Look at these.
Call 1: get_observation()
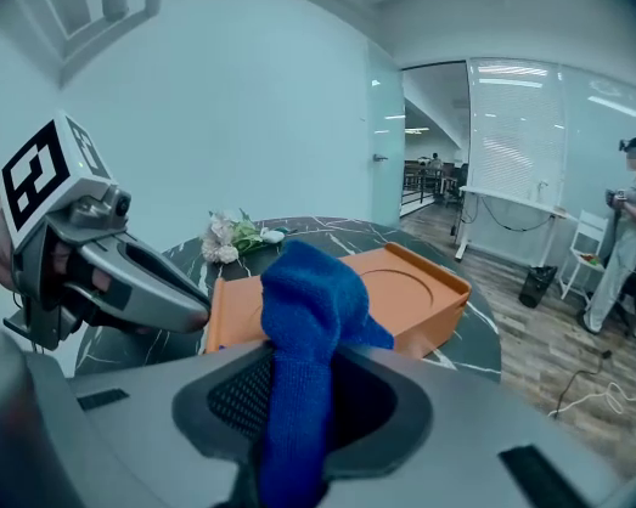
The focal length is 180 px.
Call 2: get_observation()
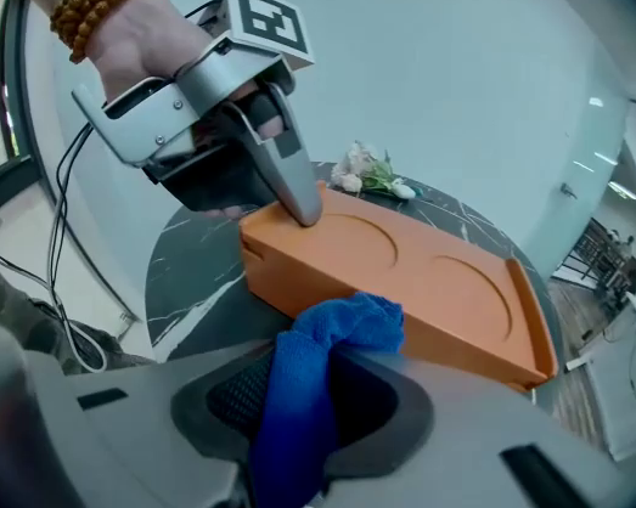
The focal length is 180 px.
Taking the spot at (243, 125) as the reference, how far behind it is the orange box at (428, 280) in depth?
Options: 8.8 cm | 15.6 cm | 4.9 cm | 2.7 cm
2.7 cm
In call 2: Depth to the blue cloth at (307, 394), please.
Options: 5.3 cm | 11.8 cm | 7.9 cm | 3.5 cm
7.9 cm
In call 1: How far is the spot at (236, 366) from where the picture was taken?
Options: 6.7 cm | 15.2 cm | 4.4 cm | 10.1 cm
6.7 cm
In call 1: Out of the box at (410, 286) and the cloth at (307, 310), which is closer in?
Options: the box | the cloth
the cloth
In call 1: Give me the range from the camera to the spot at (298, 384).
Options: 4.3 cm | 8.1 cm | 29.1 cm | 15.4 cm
8.1 cm
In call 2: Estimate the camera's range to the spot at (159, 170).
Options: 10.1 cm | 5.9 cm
10.1 cm
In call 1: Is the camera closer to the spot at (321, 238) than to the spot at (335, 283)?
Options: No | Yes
No
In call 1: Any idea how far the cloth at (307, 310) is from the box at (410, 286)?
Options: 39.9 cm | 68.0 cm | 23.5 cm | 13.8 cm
13.8 cm
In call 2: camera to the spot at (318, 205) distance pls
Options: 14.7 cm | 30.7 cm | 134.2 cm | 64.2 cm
14.7 cm
